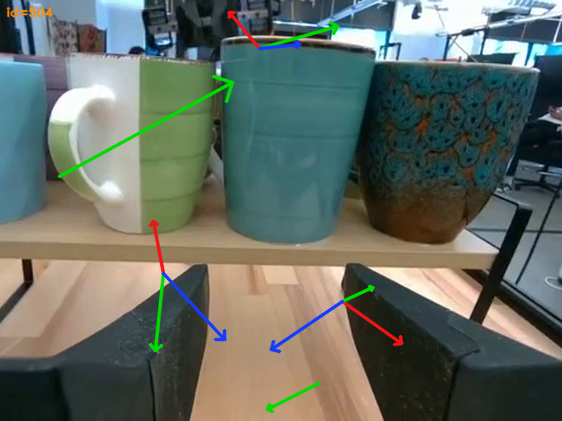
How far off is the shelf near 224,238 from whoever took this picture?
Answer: Measured from the camera, the shelf near 224,238 is 9.7 inches away.
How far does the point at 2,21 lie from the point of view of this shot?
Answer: The z-distance from the camera to the point at 2,21 is 22.9 inches.
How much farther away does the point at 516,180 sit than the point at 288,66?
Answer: The additional distance from the camera to the point at 516,180, beyond the point at 288,66, is 149.5 inches.
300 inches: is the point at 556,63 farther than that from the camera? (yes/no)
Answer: No.
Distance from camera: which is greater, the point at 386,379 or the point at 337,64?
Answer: Given the point at 386,379 and the point at 337,64, the farther one from the lens is the point at 337,64.
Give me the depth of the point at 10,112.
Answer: The depth of the point at 10,112 is 8.2 inches.
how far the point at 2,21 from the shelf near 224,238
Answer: The segment joining the point at 2,21 and the shelf near 224,238 has a length of 24.9 inches.
